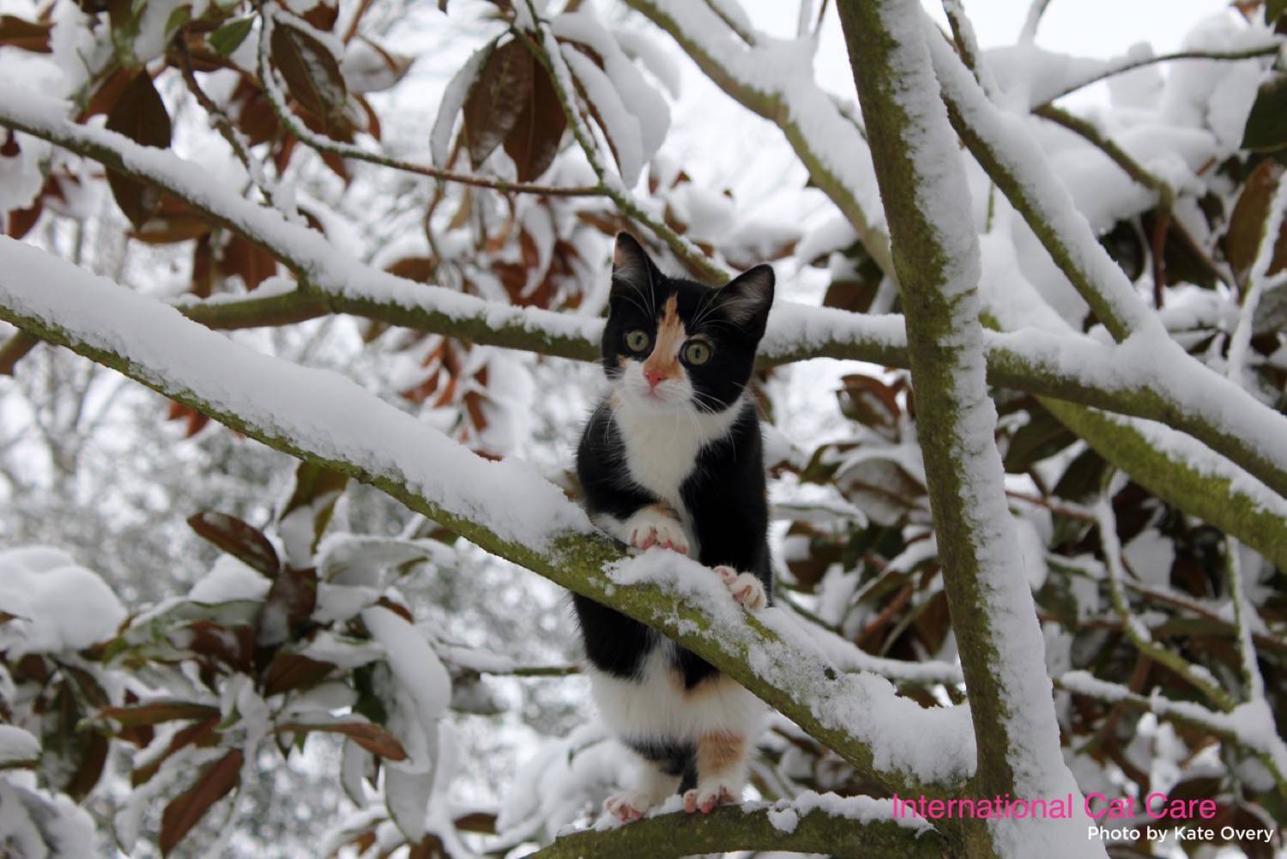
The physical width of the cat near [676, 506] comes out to 0.117 m.
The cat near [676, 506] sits 1.013 m from the camera.
